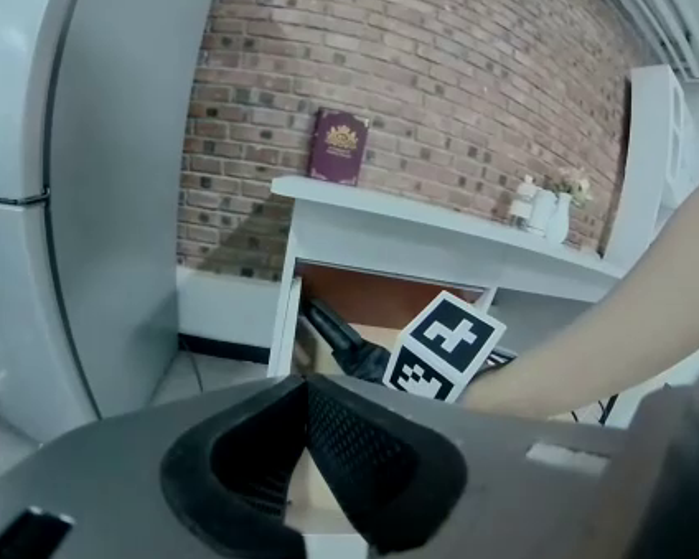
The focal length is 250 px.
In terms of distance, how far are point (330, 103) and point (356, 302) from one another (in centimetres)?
66.7

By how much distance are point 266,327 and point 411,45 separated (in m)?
1.187

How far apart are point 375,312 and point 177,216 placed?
71.9 cm

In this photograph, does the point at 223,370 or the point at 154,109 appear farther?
the point at 223,370

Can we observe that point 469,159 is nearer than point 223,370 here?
Yes

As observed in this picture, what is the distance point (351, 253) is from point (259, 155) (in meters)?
0.603

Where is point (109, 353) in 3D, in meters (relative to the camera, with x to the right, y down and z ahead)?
(-0.542, 0.194, 0.420)

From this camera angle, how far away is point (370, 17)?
22.74 inches

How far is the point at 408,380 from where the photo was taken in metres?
0.203

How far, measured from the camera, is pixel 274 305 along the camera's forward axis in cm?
94.0

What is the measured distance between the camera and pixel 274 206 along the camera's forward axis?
0.785 meters

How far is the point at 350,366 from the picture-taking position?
310 millimetres

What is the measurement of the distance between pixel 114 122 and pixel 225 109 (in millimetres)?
422

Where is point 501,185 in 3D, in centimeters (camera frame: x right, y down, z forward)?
(64.1, -36.7, 93.6)

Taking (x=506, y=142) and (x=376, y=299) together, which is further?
(x=506, y=142)

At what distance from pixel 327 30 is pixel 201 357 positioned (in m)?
1.330

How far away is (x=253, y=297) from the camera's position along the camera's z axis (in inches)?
35.75

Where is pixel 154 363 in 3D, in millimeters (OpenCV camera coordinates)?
(-644, 308, 685)

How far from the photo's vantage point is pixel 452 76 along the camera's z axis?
717 millimetres

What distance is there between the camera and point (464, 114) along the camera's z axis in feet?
2.574

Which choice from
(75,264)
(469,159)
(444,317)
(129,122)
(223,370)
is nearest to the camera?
(444,317)

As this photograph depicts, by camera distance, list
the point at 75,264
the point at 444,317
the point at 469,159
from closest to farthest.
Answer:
the point at 444,317 → the point at 75,264 → the point at 469,159

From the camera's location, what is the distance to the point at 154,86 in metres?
0.352
